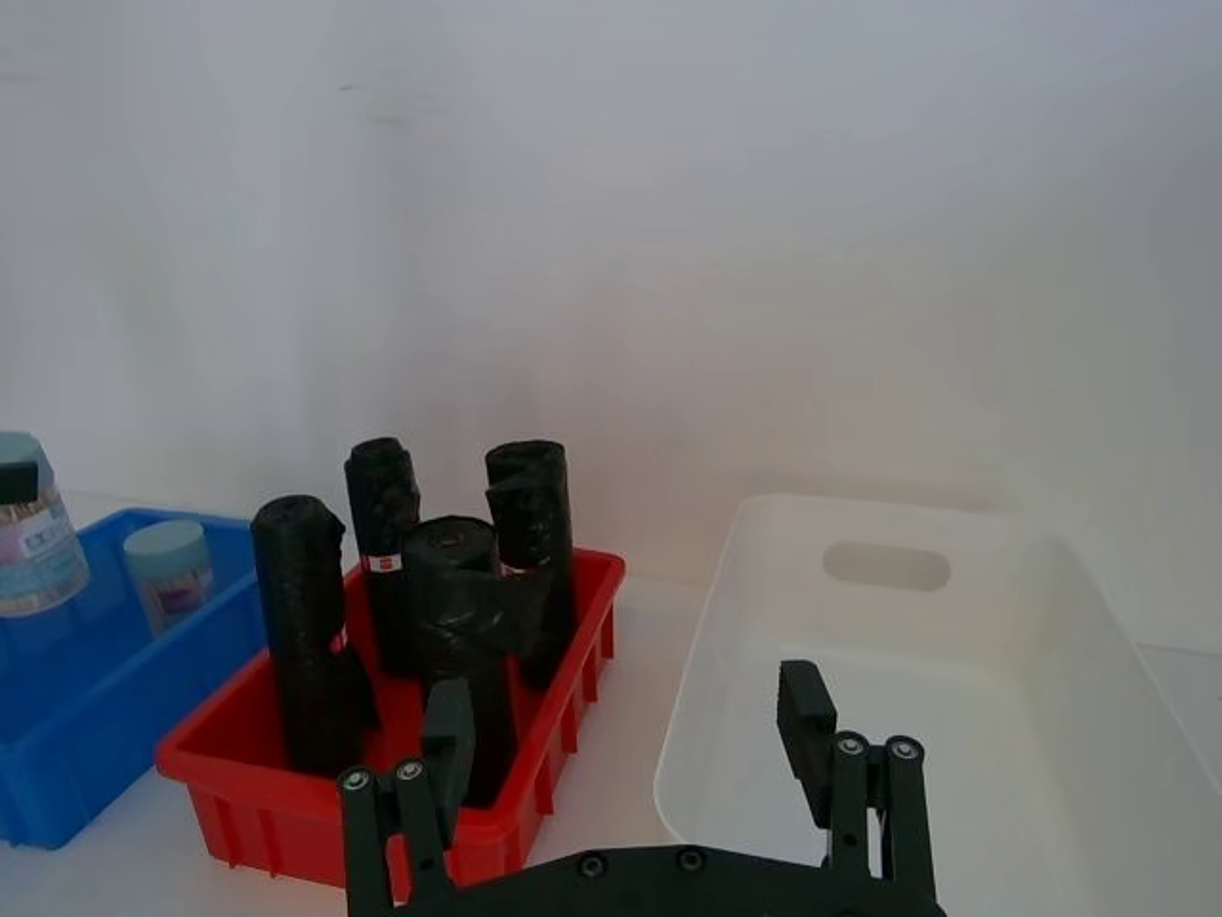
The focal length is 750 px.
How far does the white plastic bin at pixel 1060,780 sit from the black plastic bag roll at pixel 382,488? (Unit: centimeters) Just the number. 40.1
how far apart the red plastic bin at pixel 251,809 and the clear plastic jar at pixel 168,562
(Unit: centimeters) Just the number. 22.5
